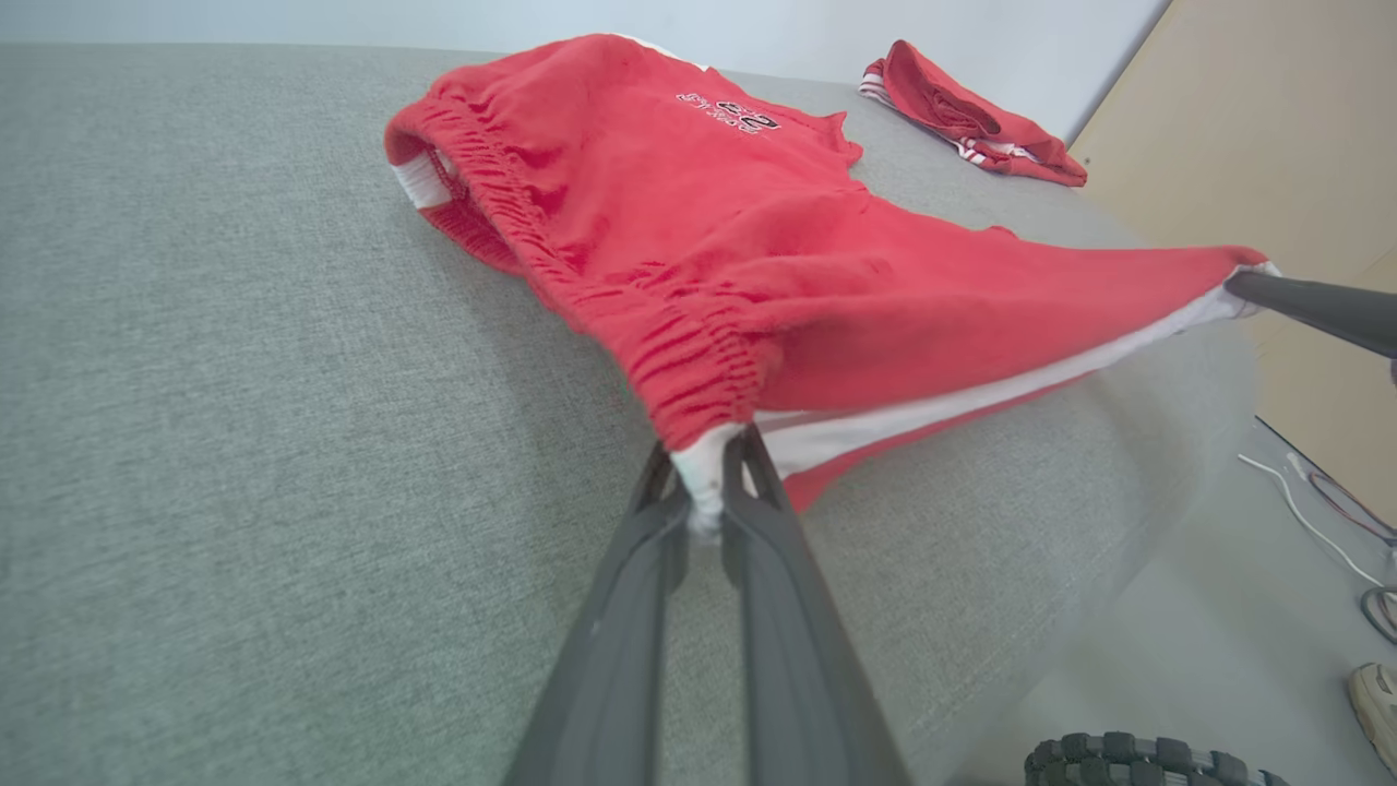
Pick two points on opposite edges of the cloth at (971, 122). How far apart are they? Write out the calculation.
Real size ≈ 22.6 cm
Edges: (875, 62), (1072, 186)
Size in pixels = √((1072 - 875)² + (186 - 62)²) = 233 px
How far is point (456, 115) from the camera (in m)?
0.17
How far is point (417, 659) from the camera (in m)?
0.12
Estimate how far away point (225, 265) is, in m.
0.17
